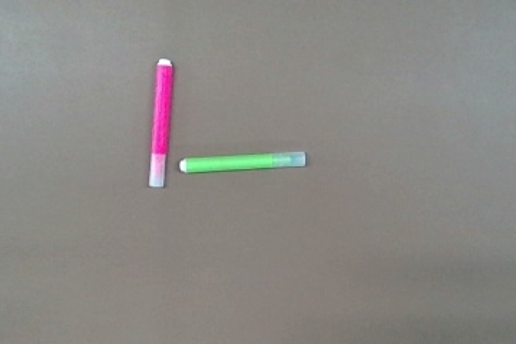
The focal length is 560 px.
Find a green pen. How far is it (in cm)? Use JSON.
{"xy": [264, 161], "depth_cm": 59.2}
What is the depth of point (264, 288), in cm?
62.0
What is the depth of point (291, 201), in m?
0.602
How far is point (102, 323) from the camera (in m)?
0.634
